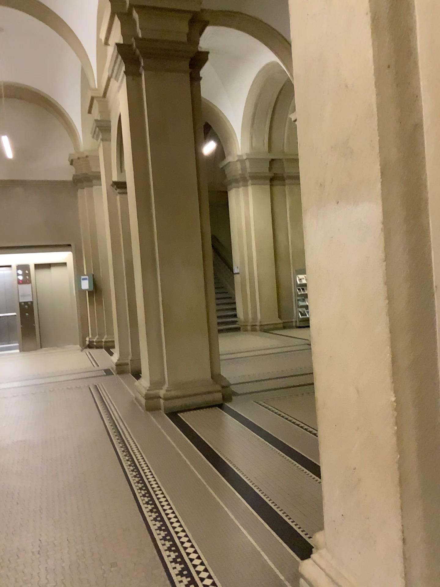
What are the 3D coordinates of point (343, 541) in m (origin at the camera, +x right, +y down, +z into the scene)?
(0.50, 1.02, 1.96)

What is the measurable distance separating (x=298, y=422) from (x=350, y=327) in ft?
10.3

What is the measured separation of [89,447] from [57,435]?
1.80 ft

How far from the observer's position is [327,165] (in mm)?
1872

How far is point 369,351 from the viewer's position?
5.64 ft

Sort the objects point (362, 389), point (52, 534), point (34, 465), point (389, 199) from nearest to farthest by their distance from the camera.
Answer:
1. point (389, 199)
2. point (362, 389)
3. point (52, 534)
4. point (34, 465)

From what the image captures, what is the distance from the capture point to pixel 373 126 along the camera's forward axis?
1.60 m

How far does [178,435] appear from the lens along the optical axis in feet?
15.1

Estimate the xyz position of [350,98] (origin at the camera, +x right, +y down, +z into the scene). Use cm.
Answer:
(46, -66, 170)

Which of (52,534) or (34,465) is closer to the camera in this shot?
(52,534)

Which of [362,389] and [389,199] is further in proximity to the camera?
[362,389]

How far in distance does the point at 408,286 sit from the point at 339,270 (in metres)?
0.30

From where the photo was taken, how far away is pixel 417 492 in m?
1.62

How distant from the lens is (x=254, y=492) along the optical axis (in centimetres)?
330

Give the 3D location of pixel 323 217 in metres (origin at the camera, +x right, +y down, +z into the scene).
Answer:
(0.41, -0.27, 1.93)

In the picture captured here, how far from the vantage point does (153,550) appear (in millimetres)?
2693

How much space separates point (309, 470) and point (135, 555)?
150 centimetres

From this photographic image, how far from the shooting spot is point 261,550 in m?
2.62

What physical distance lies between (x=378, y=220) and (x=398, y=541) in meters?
1.10

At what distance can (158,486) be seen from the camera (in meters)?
3.51

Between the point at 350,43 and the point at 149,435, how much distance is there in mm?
3889

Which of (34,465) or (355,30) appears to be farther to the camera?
(34,465)

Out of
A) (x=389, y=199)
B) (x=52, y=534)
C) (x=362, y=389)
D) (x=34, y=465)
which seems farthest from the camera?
(x=34, y=465)
